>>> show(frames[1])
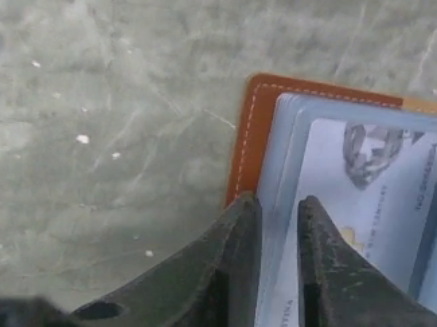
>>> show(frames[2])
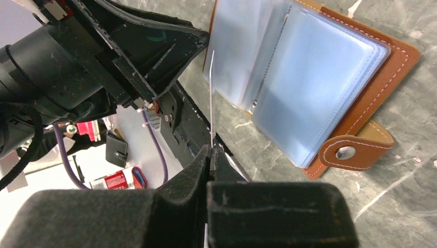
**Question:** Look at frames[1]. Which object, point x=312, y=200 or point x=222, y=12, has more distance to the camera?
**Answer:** point x=222, y=12

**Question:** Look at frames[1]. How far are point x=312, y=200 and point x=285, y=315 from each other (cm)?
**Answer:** 7.3 centimeters

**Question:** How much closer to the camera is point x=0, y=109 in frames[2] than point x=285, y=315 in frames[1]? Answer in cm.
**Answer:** 5.6 centimeters

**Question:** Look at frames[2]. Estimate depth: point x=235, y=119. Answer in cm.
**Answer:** 23.3 centimeters

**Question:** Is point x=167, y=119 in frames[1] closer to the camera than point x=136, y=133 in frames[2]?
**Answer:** yes

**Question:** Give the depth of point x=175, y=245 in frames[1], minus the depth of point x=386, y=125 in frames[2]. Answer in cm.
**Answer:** 8.0 centimeters

